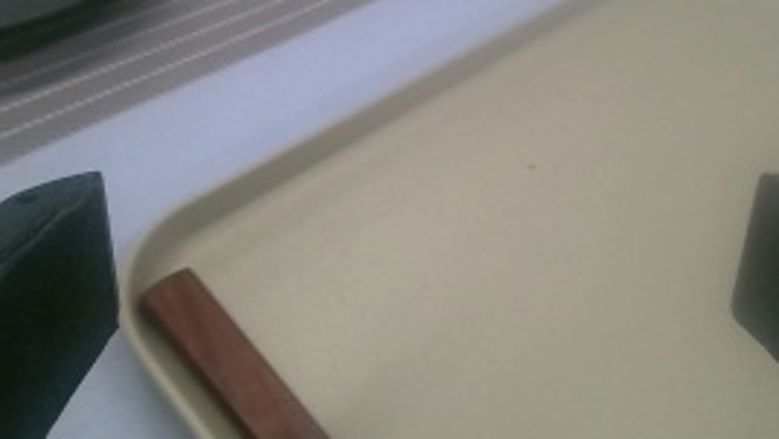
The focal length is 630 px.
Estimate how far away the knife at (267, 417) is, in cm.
14.5
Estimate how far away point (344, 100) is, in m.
0.25
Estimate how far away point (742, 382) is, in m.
0.18
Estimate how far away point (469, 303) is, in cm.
18.7
